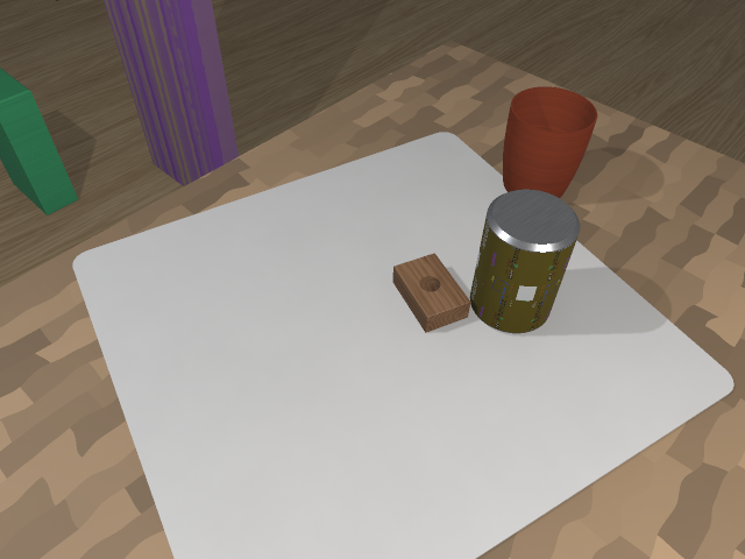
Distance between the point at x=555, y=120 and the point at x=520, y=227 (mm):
249
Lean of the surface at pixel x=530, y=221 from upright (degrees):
90
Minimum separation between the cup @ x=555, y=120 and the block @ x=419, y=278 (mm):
141
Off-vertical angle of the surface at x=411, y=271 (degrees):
90
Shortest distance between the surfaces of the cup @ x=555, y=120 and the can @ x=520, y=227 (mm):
106
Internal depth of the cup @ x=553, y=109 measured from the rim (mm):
92
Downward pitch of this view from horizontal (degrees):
47
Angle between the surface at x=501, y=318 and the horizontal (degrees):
90
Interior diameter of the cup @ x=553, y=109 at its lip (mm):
83
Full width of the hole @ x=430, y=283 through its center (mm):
19
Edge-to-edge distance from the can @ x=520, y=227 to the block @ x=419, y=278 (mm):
6
